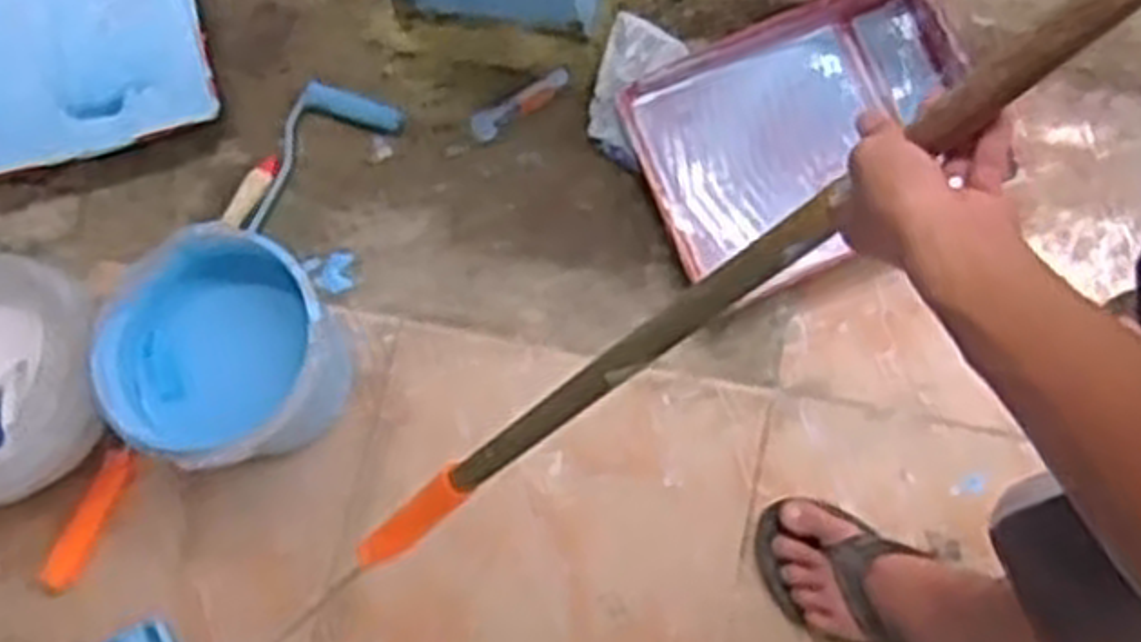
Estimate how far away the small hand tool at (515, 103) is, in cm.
156.7
